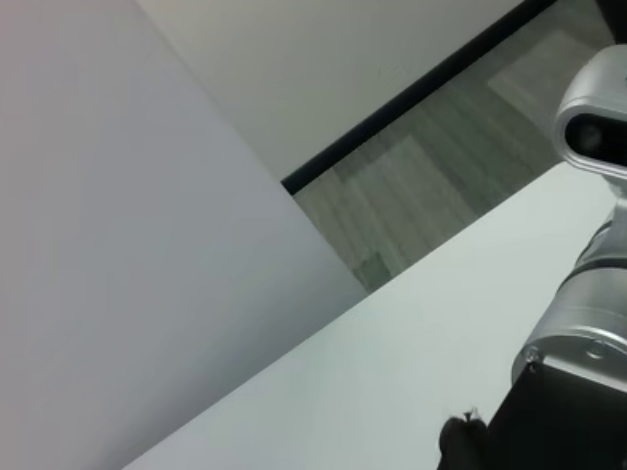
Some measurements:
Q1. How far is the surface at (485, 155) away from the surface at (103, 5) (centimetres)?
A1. ~195.5 cm

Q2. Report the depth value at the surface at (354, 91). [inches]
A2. ~116.1 in

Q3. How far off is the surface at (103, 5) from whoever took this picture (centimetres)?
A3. ~68.4 cm

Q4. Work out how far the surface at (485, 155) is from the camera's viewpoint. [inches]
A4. ~100.3 in

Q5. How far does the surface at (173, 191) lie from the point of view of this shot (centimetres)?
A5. ~75.0 cm

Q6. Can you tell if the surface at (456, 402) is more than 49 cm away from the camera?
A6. yes

